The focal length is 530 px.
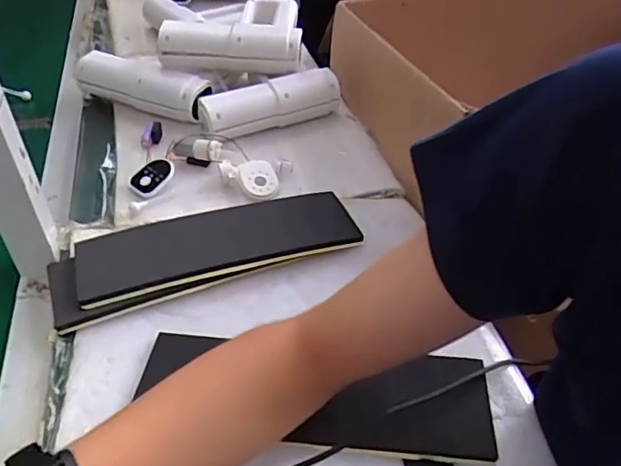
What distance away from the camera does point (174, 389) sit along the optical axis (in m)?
0.370

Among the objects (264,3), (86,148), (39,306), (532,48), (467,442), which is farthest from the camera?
(532,48)

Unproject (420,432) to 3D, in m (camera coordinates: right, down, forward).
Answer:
(0.088, 0.161, 0.431)

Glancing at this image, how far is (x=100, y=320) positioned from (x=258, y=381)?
0.205 m

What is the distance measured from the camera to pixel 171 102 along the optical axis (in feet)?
2.665

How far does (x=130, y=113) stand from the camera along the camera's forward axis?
33.75 inches

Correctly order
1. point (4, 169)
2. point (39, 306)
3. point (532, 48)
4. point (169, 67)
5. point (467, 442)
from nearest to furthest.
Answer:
point (467, 442)
point (4, 169)
point (39, 306)
point (169, 67)
point (532, 48)

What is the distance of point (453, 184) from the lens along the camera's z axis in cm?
31.1

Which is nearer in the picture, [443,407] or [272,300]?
[443,407]

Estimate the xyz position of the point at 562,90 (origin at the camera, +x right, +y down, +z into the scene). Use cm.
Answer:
(12.8, -7.3, 27.2)

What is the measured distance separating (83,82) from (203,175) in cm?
31.7

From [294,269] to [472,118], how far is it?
312 mm

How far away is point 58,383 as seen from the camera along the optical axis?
478mm

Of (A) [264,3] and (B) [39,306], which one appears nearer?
(B) [39,306]

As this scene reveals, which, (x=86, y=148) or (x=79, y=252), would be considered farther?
(x=86, y=148)

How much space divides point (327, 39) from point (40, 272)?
2.435 feet

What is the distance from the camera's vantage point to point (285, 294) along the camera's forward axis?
1.853ft

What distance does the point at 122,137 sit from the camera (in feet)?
2.718

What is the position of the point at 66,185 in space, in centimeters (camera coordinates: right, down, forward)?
(-32.8, -6.4, 71.9)

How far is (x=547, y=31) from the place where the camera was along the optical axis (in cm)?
112.2

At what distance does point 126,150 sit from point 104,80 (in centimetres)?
13.1

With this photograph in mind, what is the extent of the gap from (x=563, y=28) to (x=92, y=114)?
0.944m

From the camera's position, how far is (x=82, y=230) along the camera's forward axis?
611 millimetres
